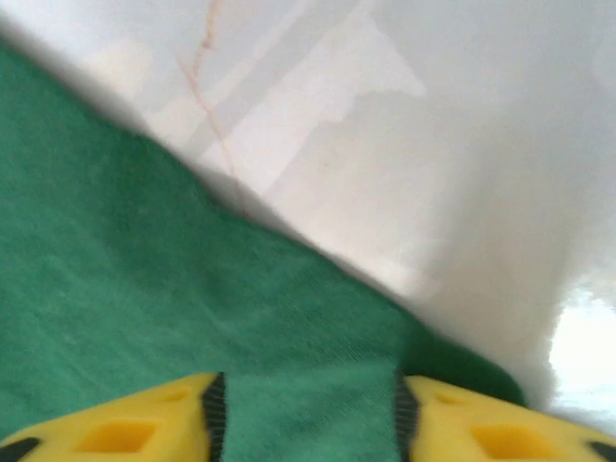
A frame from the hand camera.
### Guess how far the point at (63, 201) is from the lens. In inches, please. Tell me briefly.
Roughly 4.4 inches from the viewpoint.

### Guess how far the point at (95, 307) is from the lens. In inches, please. Tell me briefly.
Roughly 4.9 inches from the viewpoint.

### Guess how far the point at (228, 290) is from the lens. In inches, please. Tell me briefly.
Roughly 4.1 inches from the viewpoint.

### Guess how far the point at (247, 287) is from the lens. In inches, please. Tell me briefly.
Roughly 4.0 inches from the viewpoint.

### Guess how far the point at (393, 331) is from the lens. In inches, please. Tell me briefly.
Roughly 3.5 inches from the viewpoint.

### Guess how far the point at (55, 262) is from the lens. In inches, please. Tell me briefly.
Roughly 4.8 inches from the viewpoint.

### Tell me the distance from the camera to the point at (551, 280). In inches, please. Tell me briefly.
Somewhere near 2.9 inches.

